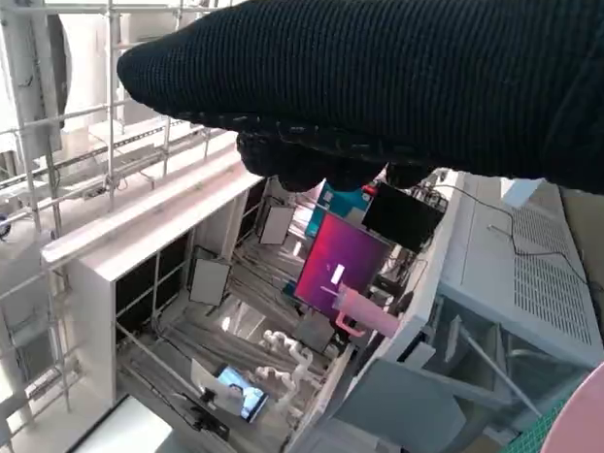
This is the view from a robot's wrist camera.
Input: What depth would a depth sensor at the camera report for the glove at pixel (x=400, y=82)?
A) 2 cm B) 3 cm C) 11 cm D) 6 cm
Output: D
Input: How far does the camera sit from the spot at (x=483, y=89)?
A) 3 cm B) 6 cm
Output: B
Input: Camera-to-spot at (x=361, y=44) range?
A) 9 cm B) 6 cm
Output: B
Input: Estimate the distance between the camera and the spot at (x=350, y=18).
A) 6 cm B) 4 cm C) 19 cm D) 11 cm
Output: A
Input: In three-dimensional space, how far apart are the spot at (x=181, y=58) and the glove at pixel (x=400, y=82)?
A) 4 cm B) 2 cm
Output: A
